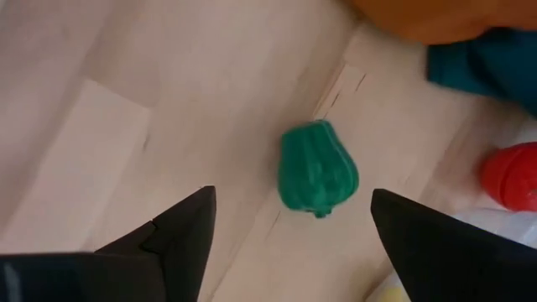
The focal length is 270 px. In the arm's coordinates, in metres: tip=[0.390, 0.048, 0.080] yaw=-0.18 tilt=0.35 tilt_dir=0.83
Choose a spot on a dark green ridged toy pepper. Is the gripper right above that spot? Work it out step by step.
Dark green ridged toy pepper: pixel (317, 172)
Where the gripper would land: (260, 173)
Gap right in the picture ≈ 0.027 m
Gap up in the picture ≈ 0.005 m
Picture right, in the arm's axes = (cos(yaw), sin(yaw)) = (cos(-0.18), sin(-0.18)) = (0.984, -0.179)
Picture up, in the arm's axes = (-sin(yaw), cos(yaw)) = (0.179, 0.984)
Move = gap right * picture right + gap up * picture up = 0.027 * (0.984, -0.179) + 0.005 * (0.179, 0.984) = (0.027, 0.000) m
Goal = tip + move = (0.390, 0.048) + (0.027, 0.000) = (0.417, 0.048) m
Length of the move = sqrt(0.027^2 + 0.000^2) = 0.027 m
Lined up (within 0.02 m)? 0.027 >= 0.02, so no
